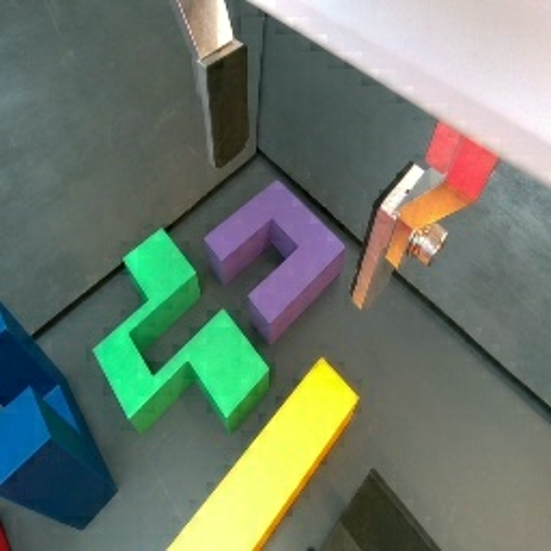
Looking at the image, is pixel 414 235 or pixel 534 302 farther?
pixel 534 302

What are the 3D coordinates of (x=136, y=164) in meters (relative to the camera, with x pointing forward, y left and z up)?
(0.352, 0.139, 0.089)

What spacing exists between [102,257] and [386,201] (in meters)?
0.307

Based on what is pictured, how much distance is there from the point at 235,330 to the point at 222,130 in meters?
0.152

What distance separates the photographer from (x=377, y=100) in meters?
0.353

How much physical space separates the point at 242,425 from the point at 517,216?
0.274 metres

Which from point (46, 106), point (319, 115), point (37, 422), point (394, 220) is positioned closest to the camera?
point (394, 220)

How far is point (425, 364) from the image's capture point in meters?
0.306

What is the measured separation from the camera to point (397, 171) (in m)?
0.343

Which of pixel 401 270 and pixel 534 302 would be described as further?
pixel 401 270

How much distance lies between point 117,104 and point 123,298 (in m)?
0.147

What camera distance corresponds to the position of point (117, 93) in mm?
338

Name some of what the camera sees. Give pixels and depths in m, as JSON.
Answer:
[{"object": "green block", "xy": [224, 356], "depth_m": 0.278}]

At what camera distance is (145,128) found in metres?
0.355

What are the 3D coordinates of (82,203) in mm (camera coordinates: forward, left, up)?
(327, 182, 55)

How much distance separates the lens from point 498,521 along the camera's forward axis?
0.249m

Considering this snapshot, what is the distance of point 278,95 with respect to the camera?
16.37 inches

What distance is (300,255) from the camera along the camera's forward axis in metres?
0.325
